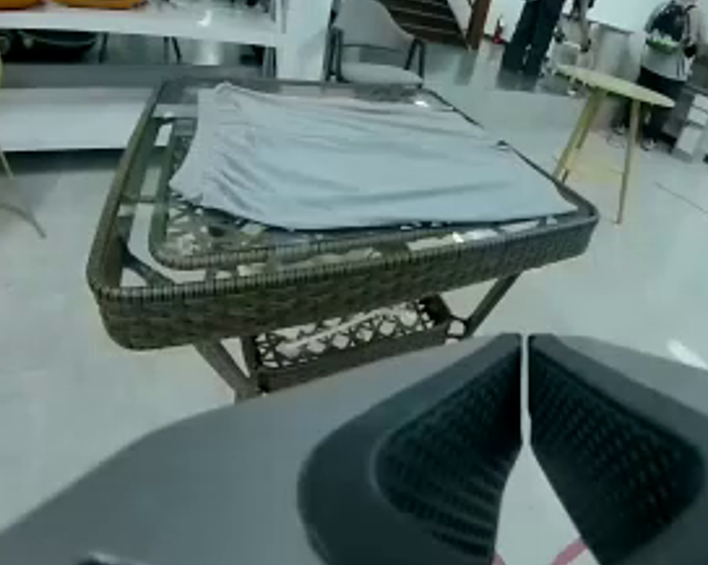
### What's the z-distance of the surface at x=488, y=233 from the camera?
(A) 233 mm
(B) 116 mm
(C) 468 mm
C

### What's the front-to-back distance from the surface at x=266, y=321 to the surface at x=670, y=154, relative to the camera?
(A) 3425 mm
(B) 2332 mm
B

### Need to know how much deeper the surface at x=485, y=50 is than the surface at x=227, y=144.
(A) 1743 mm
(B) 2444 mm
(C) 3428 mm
C

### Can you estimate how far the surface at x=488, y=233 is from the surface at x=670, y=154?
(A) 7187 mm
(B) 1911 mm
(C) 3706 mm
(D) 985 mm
C

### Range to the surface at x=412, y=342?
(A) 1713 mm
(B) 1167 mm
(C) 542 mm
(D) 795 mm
D

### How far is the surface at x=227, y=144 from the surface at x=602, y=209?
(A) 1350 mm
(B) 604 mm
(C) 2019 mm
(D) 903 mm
C

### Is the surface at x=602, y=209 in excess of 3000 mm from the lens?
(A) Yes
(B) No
B

